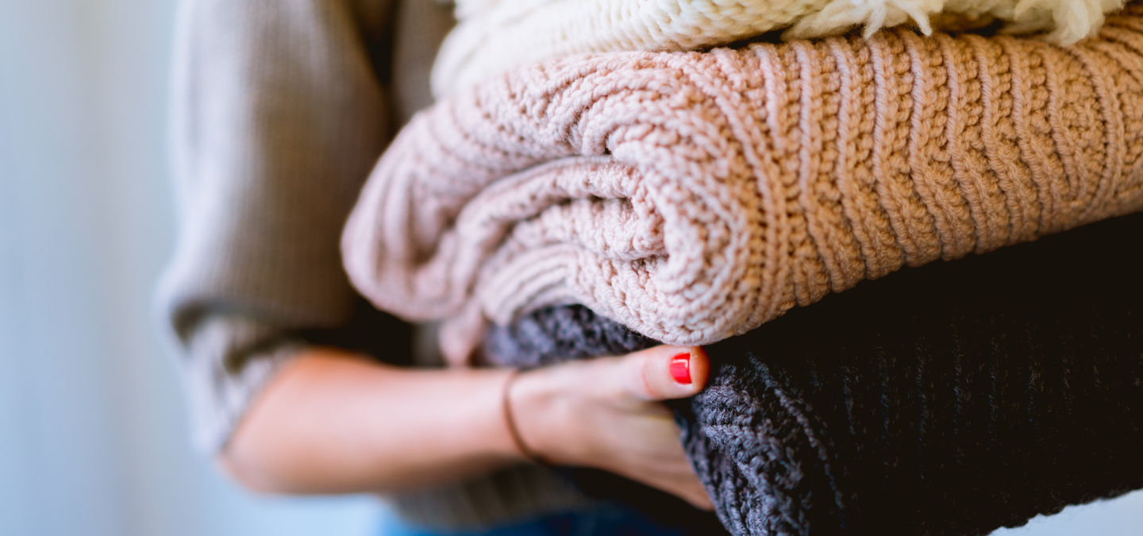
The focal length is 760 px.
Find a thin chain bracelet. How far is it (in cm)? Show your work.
Location: (512, 422)
Endpoints: (509, 374), (529, 460)
Span in pixels = √((529 - 509)² + (460 - 374)²) = 88 px
True span ≈ 5.7 cm
Distance = focal length × true span / span in pixels = 760 × 5.7 / 88 = 49.2 cm
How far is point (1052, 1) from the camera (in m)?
0.306
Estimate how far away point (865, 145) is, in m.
0.289
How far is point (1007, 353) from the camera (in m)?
0.318
